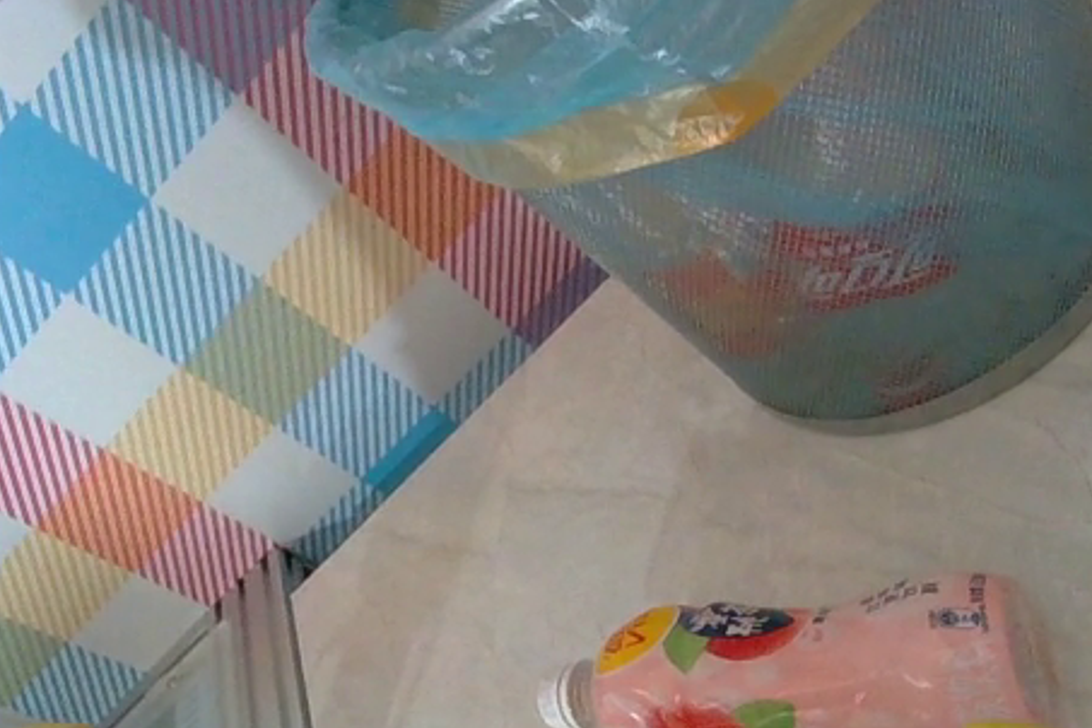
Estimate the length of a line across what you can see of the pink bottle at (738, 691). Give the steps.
Real size: about 20.7 cm
Endpoints: (542, 713), (1040, 658)
Apparent size = sqrt((1040 - 542)^2 + (713 - 658)^2) = 501 px
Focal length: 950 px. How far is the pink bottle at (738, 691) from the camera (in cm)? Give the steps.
Depth = focal length * real size / apparent size = 950 * 20.7 / 501 = 39.3 cm
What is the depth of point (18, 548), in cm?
71.0
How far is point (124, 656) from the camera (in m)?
0.80
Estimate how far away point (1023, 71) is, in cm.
30.7
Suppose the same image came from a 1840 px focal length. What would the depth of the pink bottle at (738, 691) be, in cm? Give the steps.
Depth = focal length * real size / apparent size = 1840 * 20.7 / 501 = 76.0 cm
